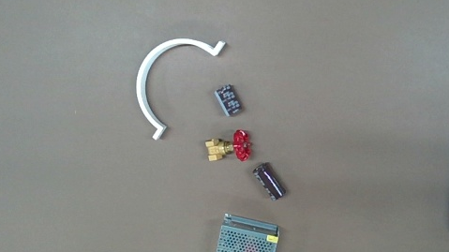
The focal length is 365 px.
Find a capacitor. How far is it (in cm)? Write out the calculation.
Location: (270, 182)
Edge pixels: (259, 165), (279, 198)
Apparent span = √((279 - 259)² + (198 - 165)²) = 39 px
Physical span ≈ 6.5 cm
Distance from the camera = focal length × physical span / apparent span = 365 × 6.5 / 39 = 60.8 cm
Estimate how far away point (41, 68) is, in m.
0.630
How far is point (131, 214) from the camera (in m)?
0.662
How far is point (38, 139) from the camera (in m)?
0.649
